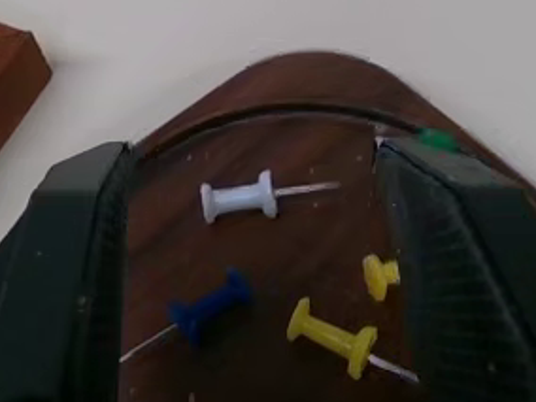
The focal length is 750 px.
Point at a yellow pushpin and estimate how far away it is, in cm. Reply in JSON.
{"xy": [333, 338], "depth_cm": 12.0}
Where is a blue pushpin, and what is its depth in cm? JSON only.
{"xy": [191, 316], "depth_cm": 12.7}
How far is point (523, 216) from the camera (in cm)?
7.3
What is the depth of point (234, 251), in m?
0.134
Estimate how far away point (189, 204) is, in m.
0.141
